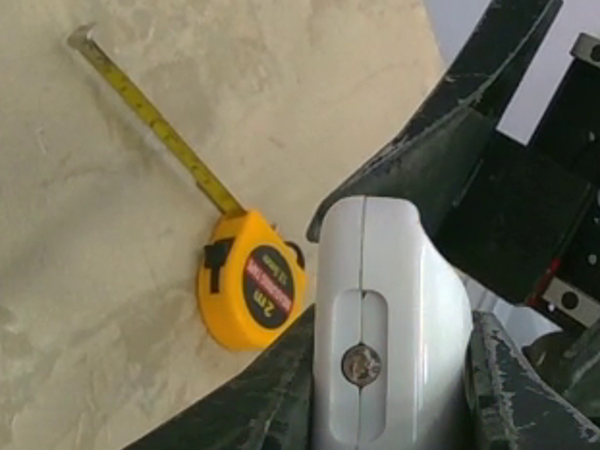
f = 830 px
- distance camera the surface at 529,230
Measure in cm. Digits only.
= 26.9
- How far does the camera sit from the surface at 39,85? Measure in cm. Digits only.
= 33.3
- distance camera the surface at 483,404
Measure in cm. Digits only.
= 9.9
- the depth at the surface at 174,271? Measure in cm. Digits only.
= 38.2
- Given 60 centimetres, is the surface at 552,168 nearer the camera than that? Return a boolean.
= true
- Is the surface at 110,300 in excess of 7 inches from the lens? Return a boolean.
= true
